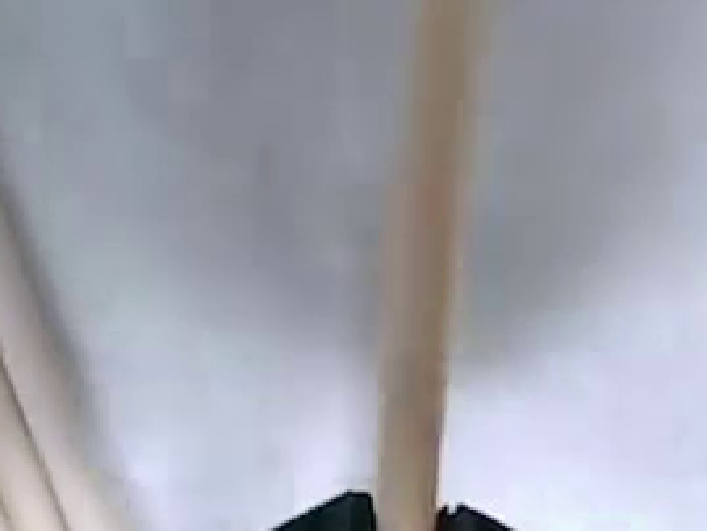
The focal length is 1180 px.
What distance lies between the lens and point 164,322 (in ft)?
0.456

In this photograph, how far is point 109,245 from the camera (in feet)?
0.448

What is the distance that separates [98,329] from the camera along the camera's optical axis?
0.139 m

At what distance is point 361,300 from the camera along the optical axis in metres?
0.138

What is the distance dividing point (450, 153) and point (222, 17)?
28mm

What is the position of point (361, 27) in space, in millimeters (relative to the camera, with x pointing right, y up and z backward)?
(1, 25, -130)

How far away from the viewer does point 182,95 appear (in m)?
0.132

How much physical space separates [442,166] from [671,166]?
26 mm

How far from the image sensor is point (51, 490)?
0.476ft

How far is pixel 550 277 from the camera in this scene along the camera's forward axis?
0.137 m

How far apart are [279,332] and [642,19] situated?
0.054 m

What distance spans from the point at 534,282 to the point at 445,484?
2.8 cm

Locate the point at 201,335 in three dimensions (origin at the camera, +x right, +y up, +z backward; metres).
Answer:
(-0.018, -0.008, -0.139)

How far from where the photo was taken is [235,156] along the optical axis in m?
0.134
